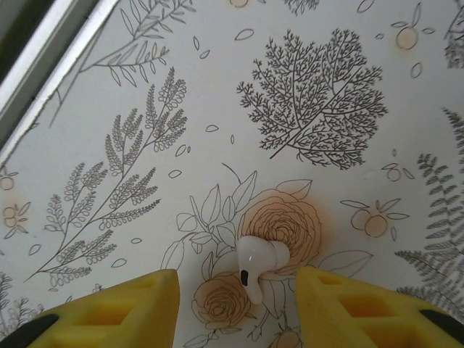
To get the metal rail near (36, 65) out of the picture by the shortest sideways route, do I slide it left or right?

left

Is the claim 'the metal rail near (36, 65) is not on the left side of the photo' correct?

no

